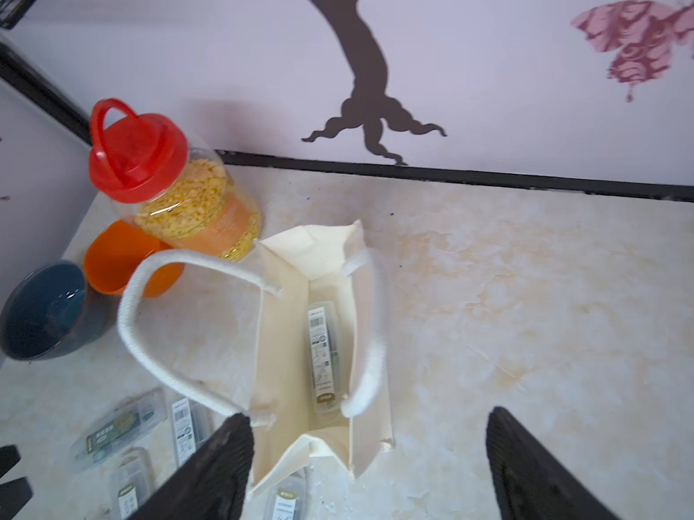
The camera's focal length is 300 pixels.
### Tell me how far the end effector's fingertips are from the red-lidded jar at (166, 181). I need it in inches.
The gap between the jaw tips and the red-lidded jar at (166, 181) is about 14.7 in.

